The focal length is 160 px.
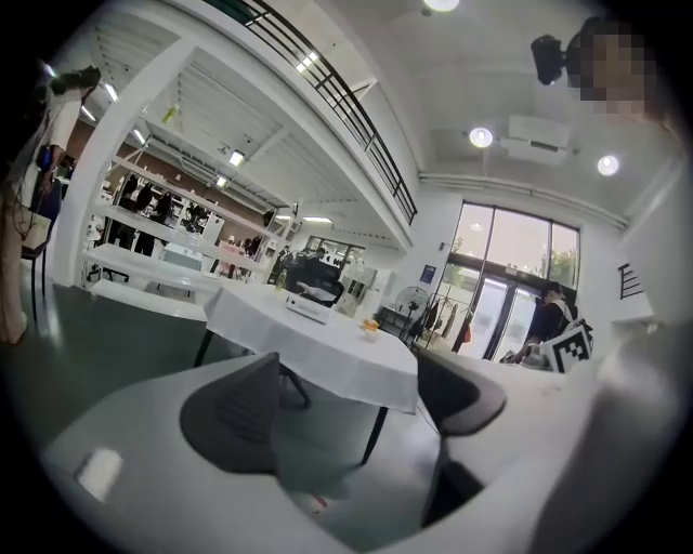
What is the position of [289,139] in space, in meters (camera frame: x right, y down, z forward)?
(-0.912, -2.079, 1.960)

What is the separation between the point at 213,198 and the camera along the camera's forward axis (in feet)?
14.609

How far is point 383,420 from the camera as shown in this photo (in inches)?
27.53

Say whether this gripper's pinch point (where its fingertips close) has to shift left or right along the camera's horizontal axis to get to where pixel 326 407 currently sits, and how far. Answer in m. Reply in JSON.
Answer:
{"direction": "left", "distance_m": 0.194}

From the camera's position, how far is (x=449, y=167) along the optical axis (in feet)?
12.806

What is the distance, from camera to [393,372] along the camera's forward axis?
64.6 cm

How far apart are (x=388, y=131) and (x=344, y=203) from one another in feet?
6.148

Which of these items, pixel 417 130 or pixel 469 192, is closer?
pixel 417 130

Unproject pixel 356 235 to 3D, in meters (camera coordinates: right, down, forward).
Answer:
(0.241, -1.395, 5.516)

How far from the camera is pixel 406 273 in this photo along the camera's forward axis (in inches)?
166.09

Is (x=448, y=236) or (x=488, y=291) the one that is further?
(x=448, y=236)

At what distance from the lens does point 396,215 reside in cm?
321.6

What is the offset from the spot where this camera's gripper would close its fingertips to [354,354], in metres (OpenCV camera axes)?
(0.013, 0.286, 0.549)

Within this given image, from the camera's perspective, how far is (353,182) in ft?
7.278

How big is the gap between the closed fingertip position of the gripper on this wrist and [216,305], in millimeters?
917

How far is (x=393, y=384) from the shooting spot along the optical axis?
0.638m

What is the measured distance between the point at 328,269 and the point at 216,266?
2.693m

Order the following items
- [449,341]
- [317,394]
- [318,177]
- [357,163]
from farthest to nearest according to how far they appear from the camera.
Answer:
1. [449,341]
2. [318,177]
3. [357,163]
4. [317,394]

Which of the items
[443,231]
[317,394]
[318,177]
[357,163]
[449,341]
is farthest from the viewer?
[443,231]

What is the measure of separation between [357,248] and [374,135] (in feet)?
11.363

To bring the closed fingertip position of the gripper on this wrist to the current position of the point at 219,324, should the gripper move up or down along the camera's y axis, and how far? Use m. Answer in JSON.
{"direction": "down", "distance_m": 0.191}

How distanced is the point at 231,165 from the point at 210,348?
5.566 ft

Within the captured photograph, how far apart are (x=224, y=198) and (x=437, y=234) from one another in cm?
717.3

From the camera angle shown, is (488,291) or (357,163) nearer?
(357,163)

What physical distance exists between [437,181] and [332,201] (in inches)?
123.38

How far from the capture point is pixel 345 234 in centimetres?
580.6

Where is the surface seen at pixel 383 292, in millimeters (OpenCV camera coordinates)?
(864, 435, 4066)
